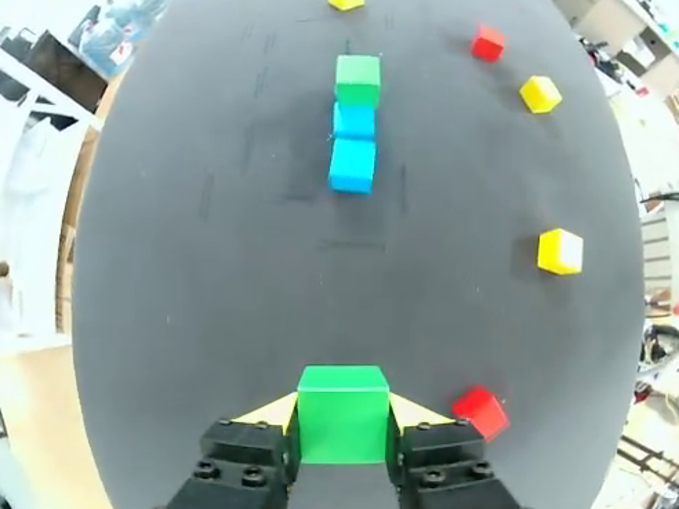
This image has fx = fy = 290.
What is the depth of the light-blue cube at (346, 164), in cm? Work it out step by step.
Physical size ≈ 2.9 cm
Opposite edges: (331, 163), (373, 168)
Apparent size = √((373 − 331)² + (168 − 163)²) = 42 px
Distance = focal length × physical size / apparent size = 290 × 2.9 / 42 = 20.0 cm
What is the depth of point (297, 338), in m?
0.216
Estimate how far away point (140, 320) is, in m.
0.218
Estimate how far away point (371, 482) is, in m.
0.212
